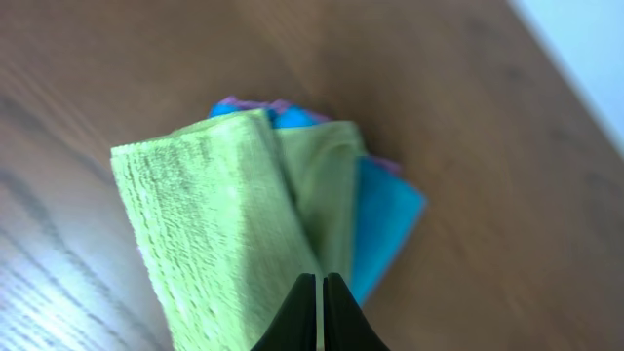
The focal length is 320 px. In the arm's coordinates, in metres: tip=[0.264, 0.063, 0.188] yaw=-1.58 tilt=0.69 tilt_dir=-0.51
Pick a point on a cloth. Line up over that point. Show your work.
Cloth: pixel (244, 214)
Where the gripper would land: (253, 256)
Error right in the picture ≈ -0.006 m
Error up in the picture ≈ 0.022 m
Picture right, in the arm's axes = (cos(yaw), sin(yaw)) = (cos(-1.58), sin(-1.58)) = (-0.009, -1.000)
Picture up, in the arm's axes = (-sin(yaw), cos(yaw)) = (1.000, -0.009)
Move = error right * picture right + error up * picture up = -0.006 * (-0.009, -1.000) + 0.022 * (1.000, -0.009) = (0.022, 0.006) m
New position = tip + move = (0.264, 0.063) + (0.022, 0.006) = (0.286, 0.069) m
Length of the move = sqrt(0.022^2 + 0.006^2) = 0.023 m
Lined up before moving (within 0.02 m)? 0.023 >= 0.02, so no
